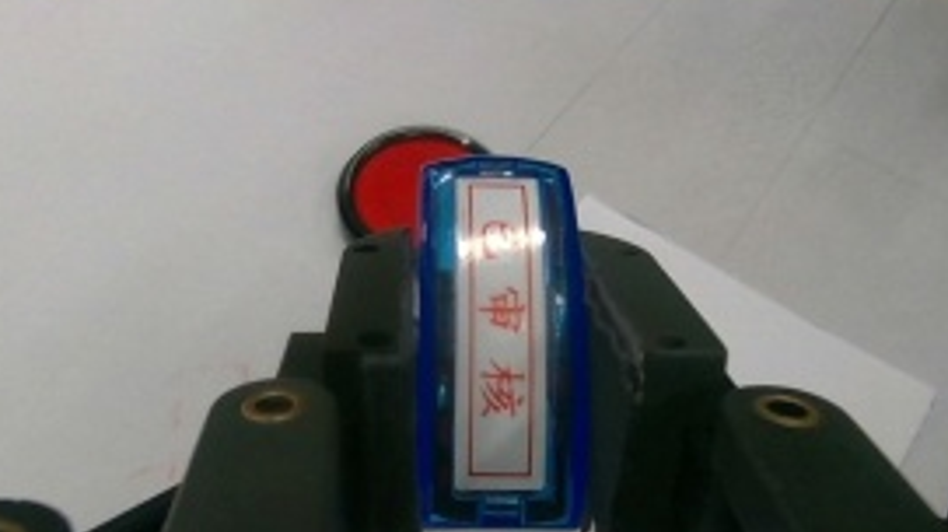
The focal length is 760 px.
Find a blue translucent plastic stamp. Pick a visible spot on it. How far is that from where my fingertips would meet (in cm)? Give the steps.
Where the fingertips would meet: pixel (470, 334), depth ≈ 10.8 cm
Blue translucent plastic stamp: pixel (501, 341), depth ≈ 10.2 cm
Ahead = object depth - fingertip depth = 10.2 - 10.8 = -0.6 cm
Right of the fingertips ≈ 0.4 cm
Down from the fingertips ≈ 0.1 cm
Straight-line distance = √(ahead² + right² + down²) = √((-0.6)² + 0.4² + 0.1²) = 0.7 cm
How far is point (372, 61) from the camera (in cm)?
34.4
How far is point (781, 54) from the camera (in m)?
0.36
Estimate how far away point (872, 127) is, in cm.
33.9
